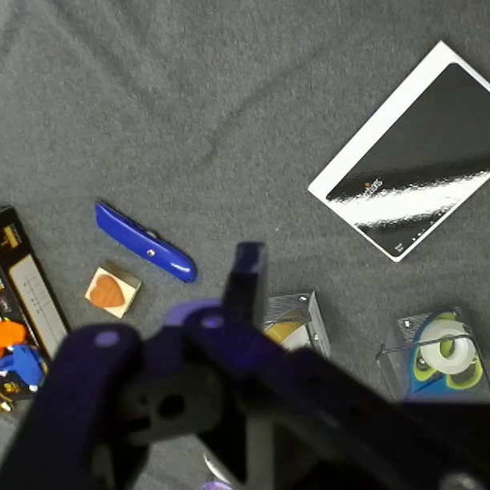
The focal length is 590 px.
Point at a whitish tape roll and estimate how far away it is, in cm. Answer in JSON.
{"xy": [451, 364], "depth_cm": 60.5}
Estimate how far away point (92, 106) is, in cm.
63.2
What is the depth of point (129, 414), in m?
0.11
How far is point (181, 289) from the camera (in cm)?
70.6
